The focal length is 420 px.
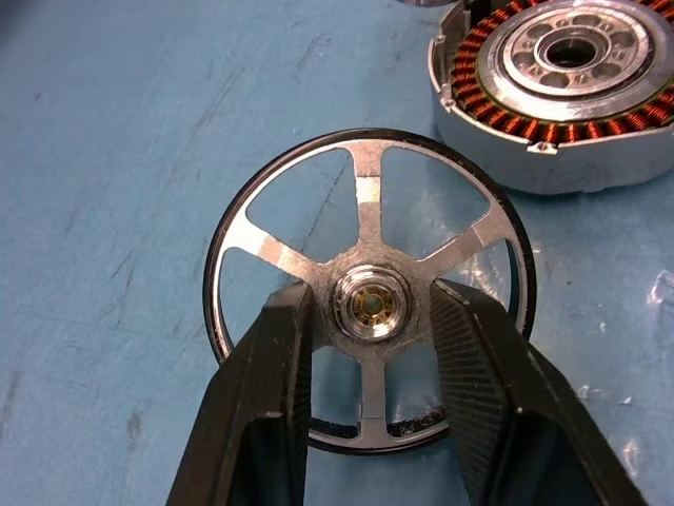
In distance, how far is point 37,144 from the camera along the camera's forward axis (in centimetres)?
26.4

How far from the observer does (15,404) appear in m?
0.176

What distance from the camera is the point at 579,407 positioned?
0.206 feet

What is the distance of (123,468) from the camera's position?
0.151 meters

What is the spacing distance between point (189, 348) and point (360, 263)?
9.8 centimetres

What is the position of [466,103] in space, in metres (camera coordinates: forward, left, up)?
(0.145, -0.045, 0.055)

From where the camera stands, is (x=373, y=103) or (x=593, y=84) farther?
(x=373, y=103)

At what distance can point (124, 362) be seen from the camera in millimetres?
171

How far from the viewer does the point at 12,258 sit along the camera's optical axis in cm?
21.8

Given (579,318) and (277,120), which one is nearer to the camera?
(579,318)

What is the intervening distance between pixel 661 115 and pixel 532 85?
0.038 m

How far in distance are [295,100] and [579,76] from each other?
131 millimetres

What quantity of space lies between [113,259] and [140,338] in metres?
0.049

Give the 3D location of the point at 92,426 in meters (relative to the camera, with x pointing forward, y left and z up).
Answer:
(0.162, 0.098, -0.066)

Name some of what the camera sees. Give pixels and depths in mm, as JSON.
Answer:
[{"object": "spoked rotor", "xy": [360, 212], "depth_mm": 105}]

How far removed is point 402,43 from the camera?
0.211 m

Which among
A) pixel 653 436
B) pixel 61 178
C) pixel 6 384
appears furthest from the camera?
pixel 61 178

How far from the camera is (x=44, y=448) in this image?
0.535ft
